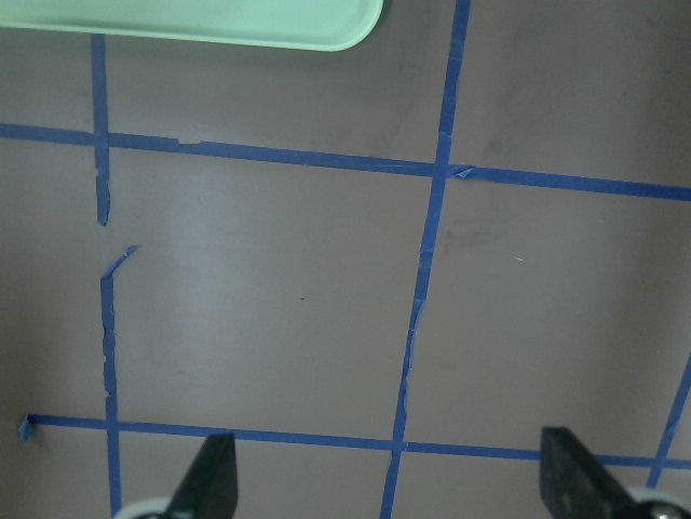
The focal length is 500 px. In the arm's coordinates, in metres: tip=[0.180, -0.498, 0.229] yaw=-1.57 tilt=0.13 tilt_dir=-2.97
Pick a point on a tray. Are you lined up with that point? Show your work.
Tray: pixel (215, 23)
Going straight down, the gripper lands at: (358, 267)
Offset right in the picture: about -0.093 m
Offset up in the picture: about 0.172 m
Picture right, in the arm's axes = (cos(yaw), sin(yaw)) = (cos(-1.57), sin(-1.57)) = (0.001, -1.000)
Picture up, in the arm's axes = (-sin(yaw), cos(yaw)) = (1.000, 0.001)
Move = offset right * picture right + offset up * picture up = -0.093 * (0.001, -1.000) + 0.172 * (1.000, 0.001) = (0.172, 0.093) m
Goal = tip + move = (0.180, -0.498) + (0.172, 0.093) = (0.352, -0.405) m
Length of the move = sqrt(0.172^2 + 0.093^2) = 0.196 m
Lined up (within 0.02 m)? 0.196 >= 0.02, so no
